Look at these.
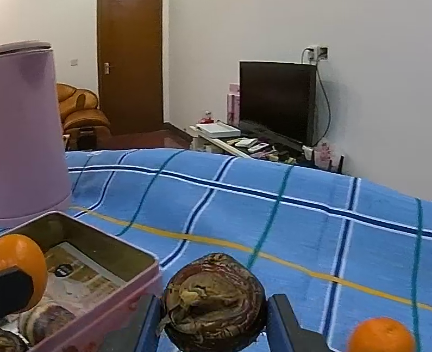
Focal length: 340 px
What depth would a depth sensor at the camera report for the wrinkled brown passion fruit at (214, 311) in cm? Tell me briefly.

Depth: 10.6cm.

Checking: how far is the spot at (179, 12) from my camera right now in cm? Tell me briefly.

It's roughly 371.3cm from the lens.

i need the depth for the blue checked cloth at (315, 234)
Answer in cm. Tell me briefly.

Roughly 31.3cm from the viewpoint.

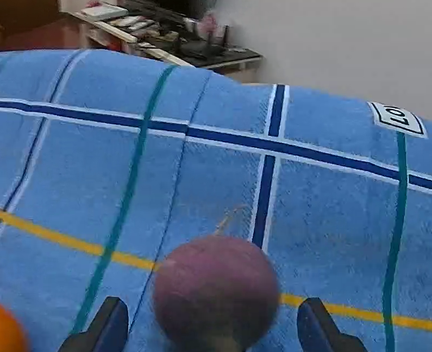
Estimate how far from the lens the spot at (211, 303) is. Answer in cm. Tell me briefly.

11.7cm, roughly.

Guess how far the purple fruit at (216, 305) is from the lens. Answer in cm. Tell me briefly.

The camera is 11.7cm from the purple fruit at (216, 305).

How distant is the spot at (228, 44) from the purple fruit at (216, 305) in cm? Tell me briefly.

Around 154.6cm.

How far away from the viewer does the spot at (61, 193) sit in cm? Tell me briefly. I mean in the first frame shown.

41.1cm or so.

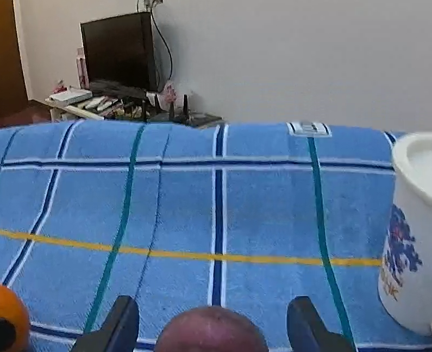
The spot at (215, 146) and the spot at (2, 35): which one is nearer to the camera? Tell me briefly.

The spot at (215, 146) is nearer.

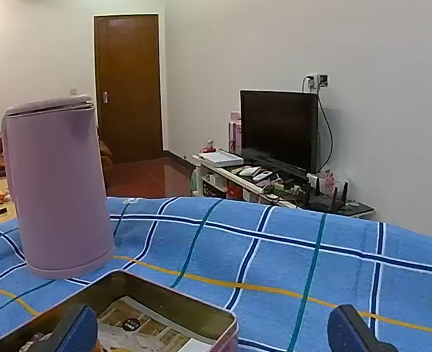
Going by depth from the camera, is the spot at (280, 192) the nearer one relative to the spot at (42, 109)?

no

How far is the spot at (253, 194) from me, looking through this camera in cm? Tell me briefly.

I'd estimate 184.9cm.

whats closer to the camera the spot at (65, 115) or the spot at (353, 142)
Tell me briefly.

The spot at (65, 115) is closer.

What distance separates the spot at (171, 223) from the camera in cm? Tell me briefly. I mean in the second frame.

Approximately 19.4cm.

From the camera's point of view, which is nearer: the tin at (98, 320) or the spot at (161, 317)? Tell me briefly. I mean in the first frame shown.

Closer: the spot at (161, 317)

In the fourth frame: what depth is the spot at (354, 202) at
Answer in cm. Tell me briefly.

The camera is 162.4cm from the spot at (354, 202).

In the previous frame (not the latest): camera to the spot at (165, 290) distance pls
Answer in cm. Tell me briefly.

Maybe 21.2cm.

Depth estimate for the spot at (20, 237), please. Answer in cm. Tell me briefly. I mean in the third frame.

25.7cm from the camera.

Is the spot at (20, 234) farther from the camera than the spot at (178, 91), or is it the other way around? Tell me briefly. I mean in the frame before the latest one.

The spot at (178, 91) is farther.

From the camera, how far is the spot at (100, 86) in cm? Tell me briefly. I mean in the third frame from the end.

About 22.9cm from the camera.

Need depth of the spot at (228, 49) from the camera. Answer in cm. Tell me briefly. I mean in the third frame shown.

Roughly 141.3cm.

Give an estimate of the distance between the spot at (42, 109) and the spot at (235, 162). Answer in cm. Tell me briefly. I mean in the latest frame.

About 201.4cm apart.

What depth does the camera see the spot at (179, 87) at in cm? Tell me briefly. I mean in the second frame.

Roughly 22.3cm from the viewpoint.

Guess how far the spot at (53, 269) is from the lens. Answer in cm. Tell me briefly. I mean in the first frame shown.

The camera is 27.8cm from the spot at (53, 269).

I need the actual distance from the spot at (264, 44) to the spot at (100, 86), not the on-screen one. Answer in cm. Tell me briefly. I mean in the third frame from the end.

I get 129.2cm.

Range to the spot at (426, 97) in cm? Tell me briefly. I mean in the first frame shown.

About 115.4cm from the camera.

